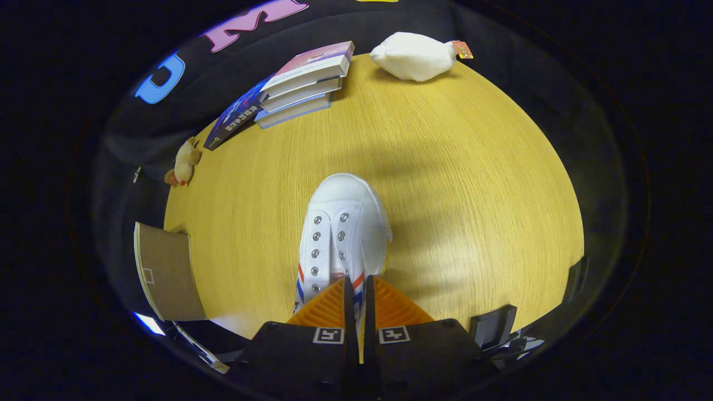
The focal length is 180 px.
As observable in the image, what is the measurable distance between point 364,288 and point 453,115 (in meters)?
0.279

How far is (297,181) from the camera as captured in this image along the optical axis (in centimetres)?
24.6

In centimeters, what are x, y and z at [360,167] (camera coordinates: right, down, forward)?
(-0.3, -5.8, 22.6)

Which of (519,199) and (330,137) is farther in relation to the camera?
(330,137)

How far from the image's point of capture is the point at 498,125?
0.191m

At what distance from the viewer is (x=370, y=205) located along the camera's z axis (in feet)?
0.502

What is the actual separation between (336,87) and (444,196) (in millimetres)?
263

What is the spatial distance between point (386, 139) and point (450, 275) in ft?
0.677

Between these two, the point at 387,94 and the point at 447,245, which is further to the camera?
the point at 387,94

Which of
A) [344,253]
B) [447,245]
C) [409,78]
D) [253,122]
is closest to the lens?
[344,253]

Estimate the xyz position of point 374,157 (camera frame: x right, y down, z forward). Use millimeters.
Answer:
(15, -74, 225)

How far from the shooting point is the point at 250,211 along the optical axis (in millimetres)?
257

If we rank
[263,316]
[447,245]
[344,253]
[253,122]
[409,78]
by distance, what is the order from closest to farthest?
[344,253] → [447,245] → [263,316] → [409,78] → [253,122]

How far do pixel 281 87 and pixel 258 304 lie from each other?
41.2 centimetres

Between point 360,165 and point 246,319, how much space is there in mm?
342

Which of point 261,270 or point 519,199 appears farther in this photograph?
point 261,270

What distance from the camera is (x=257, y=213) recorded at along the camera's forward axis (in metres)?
0.251

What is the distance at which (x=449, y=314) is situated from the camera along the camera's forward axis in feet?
0.484

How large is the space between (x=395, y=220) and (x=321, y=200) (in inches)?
3.28

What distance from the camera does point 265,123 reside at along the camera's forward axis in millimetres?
302

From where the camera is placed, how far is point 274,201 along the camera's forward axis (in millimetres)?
247

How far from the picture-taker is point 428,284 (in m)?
0.166

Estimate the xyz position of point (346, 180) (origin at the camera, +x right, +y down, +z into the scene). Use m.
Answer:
(-0.015, -0.029, 0.166)
